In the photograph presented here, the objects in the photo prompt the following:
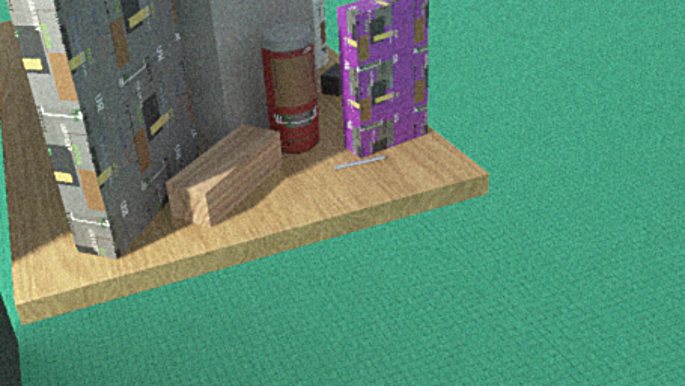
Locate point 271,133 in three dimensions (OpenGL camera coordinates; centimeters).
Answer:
(-8.4, 7.0, -89.9)

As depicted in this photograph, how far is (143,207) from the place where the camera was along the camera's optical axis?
31.95 inches

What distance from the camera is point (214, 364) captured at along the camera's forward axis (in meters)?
1.798

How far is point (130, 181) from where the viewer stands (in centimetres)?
77.8

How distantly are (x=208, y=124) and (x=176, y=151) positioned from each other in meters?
0.080

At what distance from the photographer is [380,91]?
897 millimetres

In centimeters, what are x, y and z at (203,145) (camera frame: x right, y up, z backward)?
(-17.6, 6.1, -95.9)

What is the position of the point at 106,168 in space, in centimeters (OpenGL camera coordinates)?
(-23.3, 2.5, -73.2)

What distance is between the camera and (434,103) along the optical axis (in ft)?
9.526

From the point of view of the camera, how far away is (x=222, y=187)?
0.819m

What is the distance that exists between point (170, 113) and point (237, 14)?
14.3 cm

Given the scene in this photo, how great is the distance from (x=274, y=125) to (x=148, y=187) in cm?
18.6

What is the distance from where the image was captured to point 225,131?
3.038 feet

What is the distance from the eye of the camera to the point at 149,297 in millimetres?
2011

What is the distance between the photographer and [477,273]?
2057 millimetres
